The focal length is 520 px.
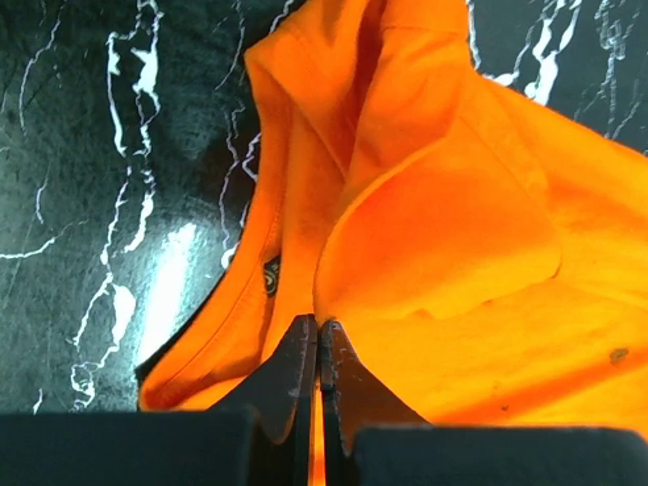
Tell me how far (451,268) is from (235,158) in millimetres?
107

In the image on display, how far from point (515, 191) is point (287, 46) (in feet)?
0.438

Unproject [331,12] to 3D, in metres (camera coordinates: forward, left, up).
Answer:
(0.196, -0.003, 0.087)

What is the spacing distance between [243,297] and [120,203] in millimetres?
68

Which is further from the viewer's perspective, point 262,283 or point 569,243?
point 569,243

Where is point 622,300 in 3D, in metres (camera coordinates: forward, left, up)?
(0.344, -0.203, -0.039)

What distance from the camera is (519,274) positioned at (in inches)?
10.07

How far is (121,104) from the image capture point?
0.199 m

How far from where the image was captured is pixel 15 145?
190 mm

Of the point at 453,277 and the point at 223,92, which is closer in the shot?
the point at 223,92

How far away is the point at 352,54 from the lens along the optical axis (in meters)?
0.199

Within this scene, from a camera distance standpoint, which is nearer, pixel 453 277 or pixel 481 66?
pixel 453 277

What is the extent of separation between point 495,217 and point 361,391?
0.570ft

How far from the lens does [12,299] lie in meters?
0.205

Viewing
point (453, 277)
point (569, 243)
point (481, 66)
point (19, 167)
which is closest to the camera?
point (19, 167)

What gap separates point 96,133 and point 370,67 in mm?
110

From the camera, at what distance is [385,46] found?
194mm

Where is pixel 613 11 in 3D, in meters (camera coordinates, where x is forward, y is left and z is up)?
(0.277, -0.155, 0.124)

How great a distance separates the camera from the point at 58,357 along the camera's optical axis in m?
0.218

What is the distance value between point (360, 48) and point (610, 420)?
1.133 ft

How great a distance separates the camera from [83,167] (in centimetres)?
20.1

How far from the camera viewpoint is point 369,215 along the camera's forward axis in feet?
0.691

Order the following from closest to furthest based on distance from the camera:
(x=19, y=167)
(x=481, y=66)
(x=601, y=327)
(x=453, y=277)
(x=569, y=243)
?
(x=19, y=167), (x=453, y=277), (x=481, y=66), (x=569, y=243), (x=601, y=327)
